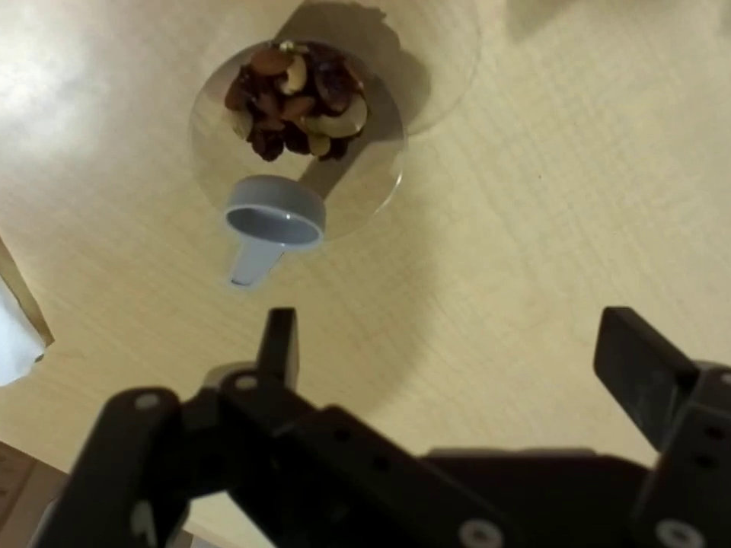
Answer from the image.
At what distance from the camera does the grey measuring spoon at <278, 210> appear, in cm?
About 21.1 cm from the camera.
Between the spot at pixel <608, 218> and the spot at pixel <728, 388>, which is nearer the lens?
The spot at pixel <728, 388> is closer to the camera.
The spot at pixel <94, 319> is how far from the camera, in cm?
About 35.6 cm.
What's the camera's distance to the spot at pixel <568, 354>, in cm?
Estimated at 41.6 cm.
